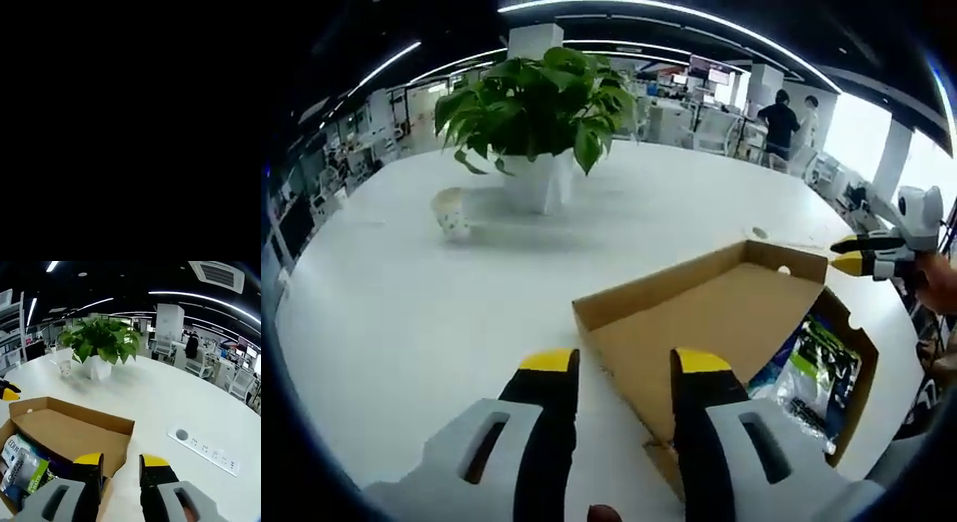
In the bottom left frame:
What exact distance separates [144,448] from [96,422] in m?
0.139

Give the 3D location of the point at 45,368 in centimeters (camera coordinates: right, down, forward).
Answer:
(-64.3, -19.4, 69.3)

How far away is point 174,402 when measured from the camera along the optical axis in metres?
0.433

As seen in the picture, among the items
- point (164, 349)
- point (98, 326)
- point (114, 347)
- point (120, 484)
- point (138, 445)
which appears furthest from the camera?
point (164, 349)

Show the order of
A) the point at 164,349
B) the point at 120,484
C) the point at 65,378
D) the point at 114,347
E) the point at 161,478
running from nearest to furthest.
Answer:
the point at 161,478, the point at 120,484, the point at 114,347, the point at 65,378, the point at 164,349

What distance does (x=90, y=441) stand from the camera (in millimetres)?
204

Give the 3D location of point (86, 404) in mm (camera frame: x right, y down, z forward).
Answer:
(-152, 43, 379)

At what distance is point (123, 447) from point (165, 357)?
3.176 m

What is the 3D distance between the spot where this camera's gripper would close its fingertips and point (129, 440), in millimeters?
128

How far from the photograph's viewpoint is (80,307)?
4.235 metres

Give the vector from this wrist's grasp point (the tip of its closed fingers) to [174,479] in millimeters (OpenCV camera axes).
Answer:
(31, -7, -66)

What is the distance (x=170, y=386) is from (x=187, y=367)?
203.8 cm

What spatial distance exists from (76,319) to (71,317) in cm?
35.0

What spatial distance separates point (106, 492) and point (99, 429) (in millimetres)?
152

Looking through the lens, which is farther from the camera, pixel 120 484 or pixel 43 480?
pixel 120 484

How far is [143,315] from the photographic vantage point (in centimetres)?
494.0

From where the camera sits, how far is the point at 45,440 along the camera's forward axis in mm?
153

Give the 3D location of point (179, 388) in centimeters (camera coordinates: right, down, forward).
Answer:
(24.8, -1.8, 54.3)

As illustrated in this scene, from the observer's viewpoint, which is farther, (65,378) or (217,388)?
(217,388)

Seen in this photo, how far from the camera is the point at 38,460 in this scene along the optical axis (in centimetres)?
12.7

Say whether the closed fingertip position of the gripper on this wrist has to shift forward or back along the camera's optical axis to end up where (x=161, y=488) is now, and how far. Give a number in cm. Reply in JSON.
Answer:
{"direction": "back", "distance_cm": 7.5}

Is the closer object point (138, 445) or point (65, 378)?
point (138, 445)

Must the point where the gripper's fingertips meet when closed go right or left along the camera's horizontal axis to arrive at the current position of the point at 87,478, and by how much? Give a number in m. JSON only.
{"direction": "left", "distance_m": 0.028}

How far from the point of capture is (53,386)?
0.464m

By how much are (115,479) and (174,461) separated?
0.465ft

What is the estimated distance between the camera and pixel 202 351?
70.24 inches

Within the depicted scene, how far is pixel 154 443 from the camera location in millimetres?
269
